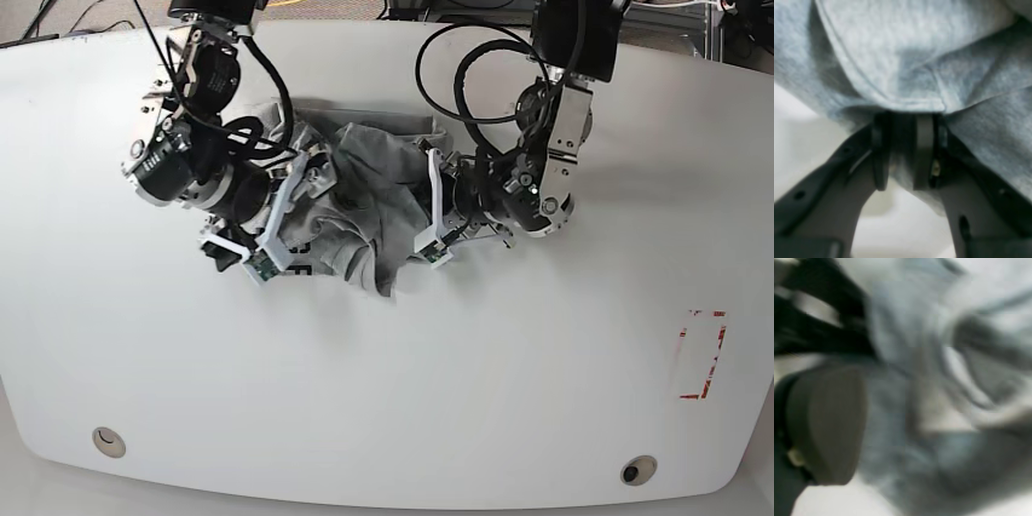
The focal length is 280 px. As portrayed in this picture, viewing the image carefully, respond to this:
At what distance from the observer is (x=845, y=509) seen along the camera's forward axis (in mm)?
252

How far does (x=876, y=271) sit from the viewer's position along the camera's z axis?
27.7 centimetres

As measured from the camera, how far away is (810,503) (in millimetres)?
263

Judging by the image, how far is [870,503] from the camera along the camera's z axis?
245 millimetres

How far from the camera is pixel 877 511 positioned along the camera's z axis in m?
0.241

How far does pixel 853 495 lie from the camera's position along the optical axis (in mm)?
251
